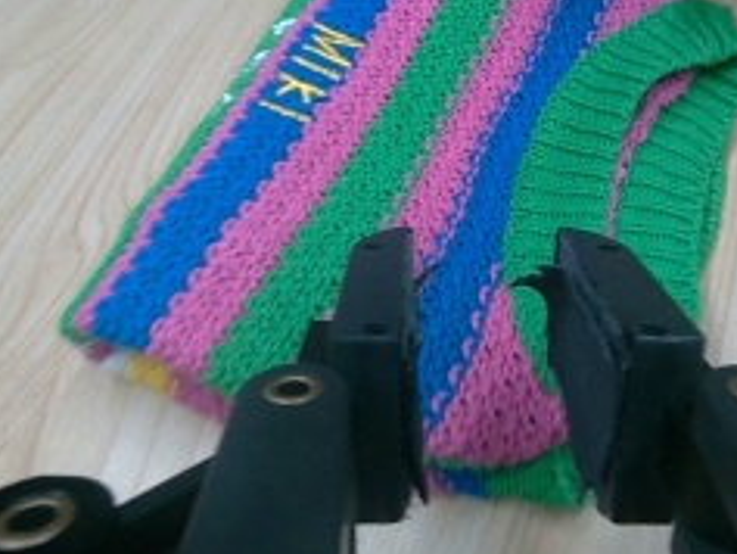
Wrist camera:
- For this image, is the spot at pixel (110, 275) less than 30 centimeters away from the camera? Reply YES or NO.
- YES
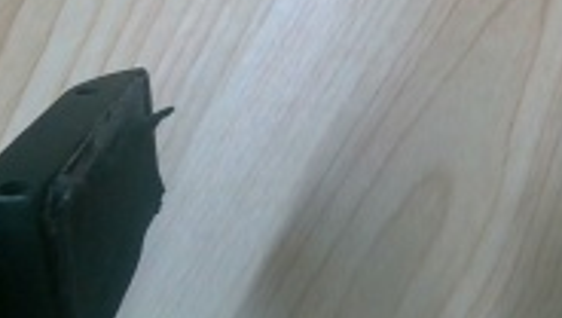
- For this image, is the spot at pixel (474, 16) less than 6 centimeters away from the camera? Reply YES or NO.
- NO
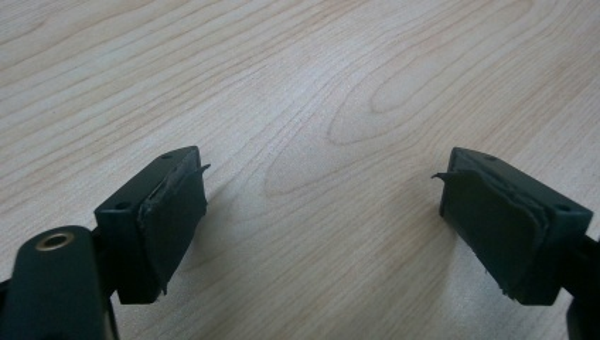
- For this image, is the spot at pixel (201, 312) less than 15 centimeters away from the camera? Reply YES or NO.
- YES
